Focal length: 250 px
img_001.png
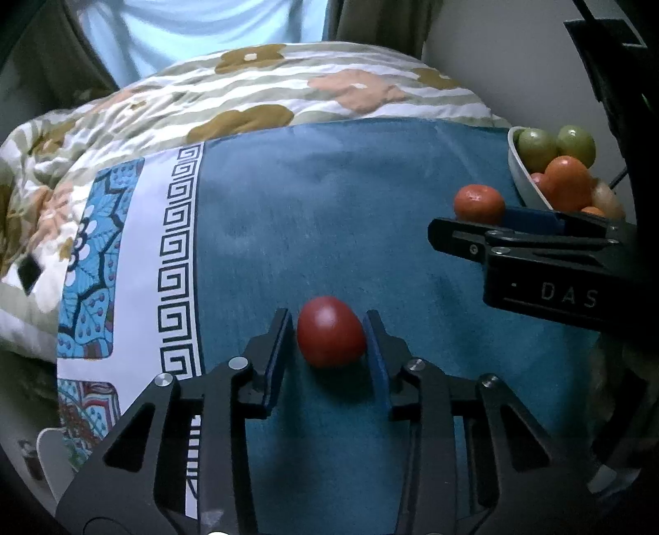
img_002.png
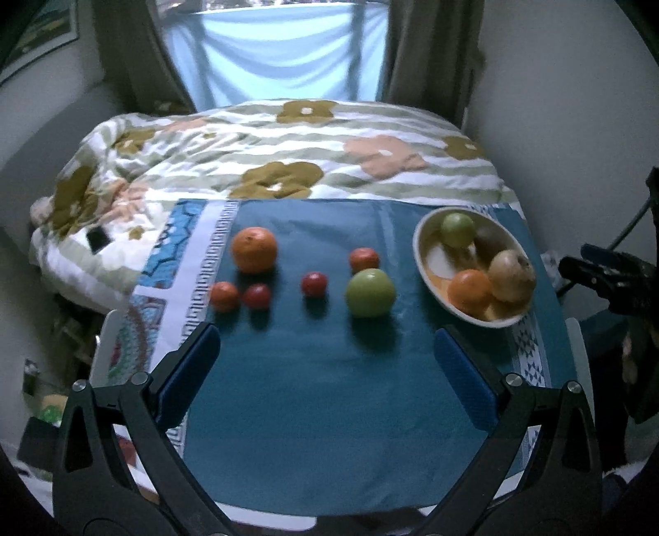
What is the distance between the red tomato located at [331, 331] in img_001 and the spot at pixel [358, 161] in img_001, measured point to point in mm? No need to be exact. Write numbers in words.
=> One hundred thirty-nine millimetres
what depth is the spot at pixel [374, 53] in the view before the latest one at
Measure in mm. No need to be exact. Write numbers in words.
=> Seven hundred ninety-nine millimetres
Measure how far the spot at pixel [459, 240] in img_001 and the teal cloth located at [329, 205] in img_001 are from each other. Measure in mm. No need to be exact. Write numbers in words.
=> Eighty-eight millimetres
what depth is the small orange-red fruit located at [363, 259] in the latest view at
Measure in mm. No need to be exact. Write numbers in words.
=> Three hundred three millimetres
